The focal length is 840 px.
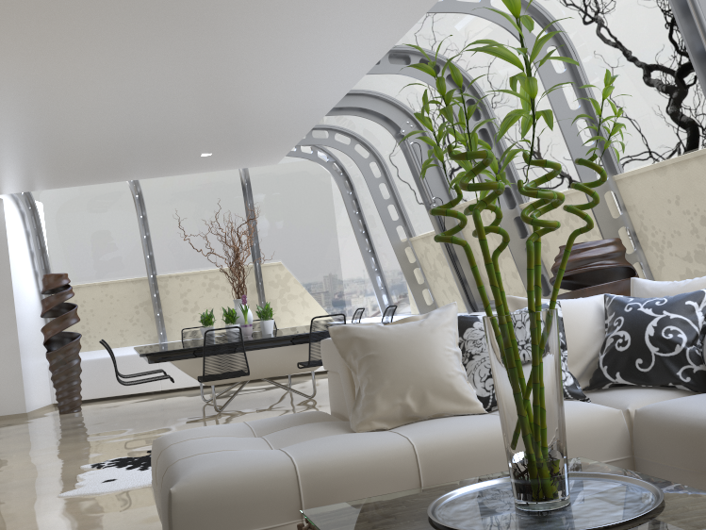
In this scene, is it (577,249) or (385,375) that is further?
(577,249)

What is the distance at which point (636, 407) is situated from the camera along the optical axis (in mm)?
3411

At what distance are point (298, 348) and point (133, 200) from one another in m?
4.75

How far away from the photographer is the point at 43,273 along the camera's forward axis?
12188 mm

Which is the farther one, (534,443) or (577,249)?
(577,249)

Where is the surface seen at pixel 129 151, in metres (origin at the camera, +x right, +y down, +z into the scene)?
(-2.41, -1.22, 9.09)

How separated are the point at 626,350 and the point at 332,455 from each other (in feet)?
4.80

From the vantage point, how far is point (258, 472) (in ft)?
9.77

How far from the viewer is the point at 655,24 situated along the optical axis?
5.45m

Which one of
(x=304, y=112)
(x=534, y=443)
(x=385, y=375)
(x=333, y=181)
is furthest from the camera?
(x=333, y=181)

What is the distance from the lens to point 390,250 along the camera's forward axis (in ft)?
38.9

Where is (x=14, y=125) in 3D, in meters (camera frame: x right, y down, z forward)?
(-2.98, -1.22, 7.46)

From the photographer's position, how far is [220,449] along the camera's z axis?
3407 mm

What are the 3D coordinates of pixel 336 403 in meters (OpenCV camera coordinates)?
(-0.08, 0.70, 4.23)

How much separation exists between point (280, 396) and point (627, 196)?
16.5 ft

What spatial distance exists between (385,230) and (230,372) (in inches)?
132

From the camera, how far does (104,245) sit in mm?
12291

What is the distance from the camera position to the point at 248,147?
963 cm

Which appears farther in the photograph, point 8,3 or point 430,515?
point 8,3

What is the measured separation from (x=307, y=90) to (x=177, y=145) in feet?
7.50

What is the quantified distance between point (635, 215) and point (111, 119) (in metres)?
4.61

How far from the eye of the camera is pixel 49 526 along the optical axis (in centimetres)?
453

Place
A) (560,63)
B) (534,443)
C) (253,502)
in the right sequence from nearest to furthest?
1. (534,443)
2. (253,502)
3. (560,63)
